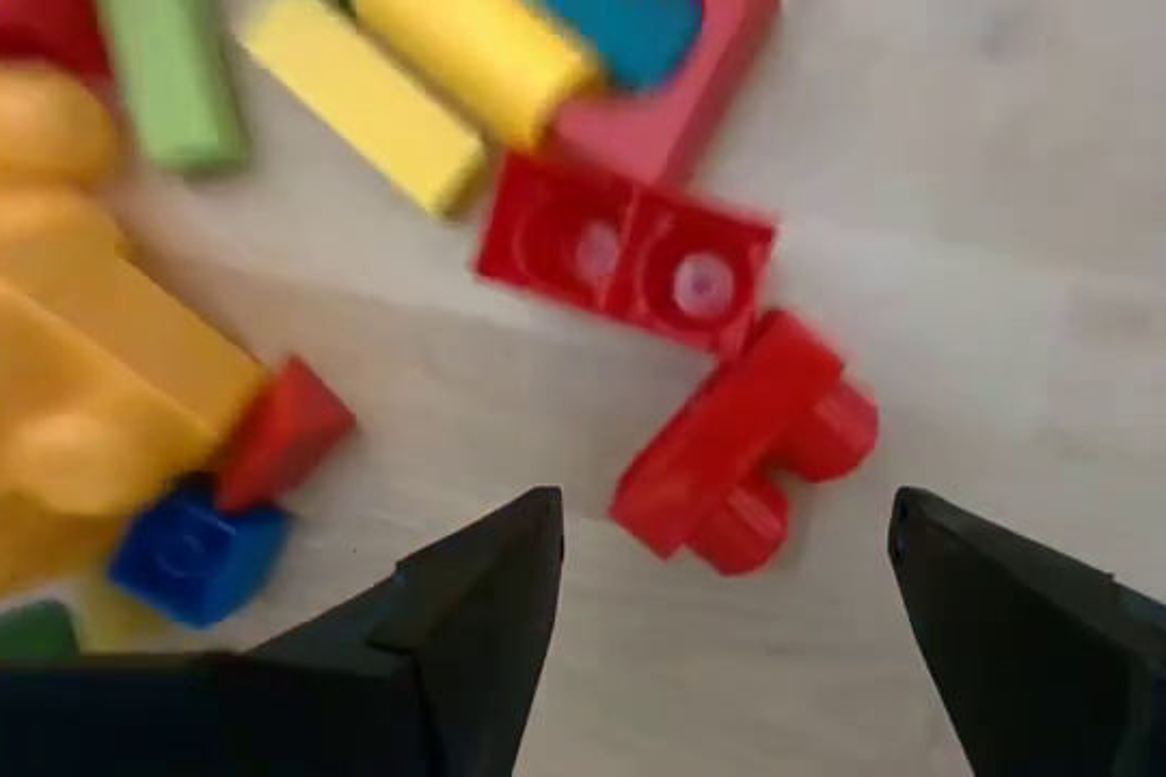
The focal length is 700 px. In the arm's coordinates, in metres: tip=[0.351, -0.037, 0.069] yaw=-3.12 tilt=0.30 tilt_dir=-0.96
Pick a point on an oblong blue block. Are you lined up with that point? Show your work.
Oblong blue block: pixel (640, 33)
Going straight down, the gripper lands at: (754, 442)
Gap right in the picture ≈ -0.029 m
Gap up in the picture ≈ 0.098 m
Picture right, in the arm's axes = (cos(yaw), sin(yaw)) = (cos(-3.12), sin(-3.12)) = (-1.000, -0.022)
Picture up, in the arm's axes = (-sin(yaw), cos(yaw)) = (0.022, -1.000)
Move = gap right × picture right + gap up × picture up = -0.029 × (-1.000, -0.022) + 0.098 × (0.022, -1.000) = (0.031, -0.097) m
Goal = tip + move = (0.351, -0.037) + (0.031, -0.097) = (0.382, -0.134) m
Length of the move = √(0.031² + (-0.097)²) = 0.102 m
Lined up (within 0.02 m)? 0.102 ≥ 0.02, so no
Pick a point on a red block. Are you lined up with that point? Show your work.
Red block: pixel (776, 413)
Going straight down, the gripper lands at: (754, 442)
Gap right in the picture ≈ 0.005 m
Gap up in the picture ≈ 0.008 m
Picture right, in the arm's axes = (cos(yaw), sin(yaw)) = (cos(-3.12), sin(-3.12)) = (-1.000, -0.022)
Picture up, in the arm's axes = (-sin(yaw), cos(yaw)) = (0.022, -1.000)
Move = gap right × picture right + gap up × picture up = 0.005 × (-1.000, -0.022) + 0.008 × (0.022, -1.000) = (-0.005, -0.008) m
Goal = tip + move = (0.351, -0.037) + (-0.005, -0.008) = (0.346, -0.045) m
Length of the move = √((-0.005)² + (-0.008)²) = 0.009 m
Lined up (within 0.02 m)? 0.009 < 0.02, so yes
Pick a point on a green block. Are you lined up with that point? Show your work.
Green block: pixel (195, 108)
Going straight down, the gripper lands at: (754, 442)
Gap right in the picture ≈ -0.157 m
Gap up in the picture ≈ 0.088 m
Picture right, in the arm's axes = (cos(yaw), sin(yaw)) = (cos(-3.12), sin(-3.12)) = (-1.000, -0.022)
Picture up, in the arm's axes = (-sin(yaw), cos(yaw)) = (0.022, -1.000)
Move = gap right × picture right + gap up × picture up = -0.157 × (-1.000, -0.022) + 0.088 × (0.022, -1.000) = (0.159, -0.085) m
Goal = tip + move = (0.351, -0.037) + (0.159, -0.085) = (0.510, -0.122) m
Length of the move = √(0.159² + (-0.085)²) = 0.180 m
Lined up (within 0.02 m)? 0.180 ≥ 0.02, so no
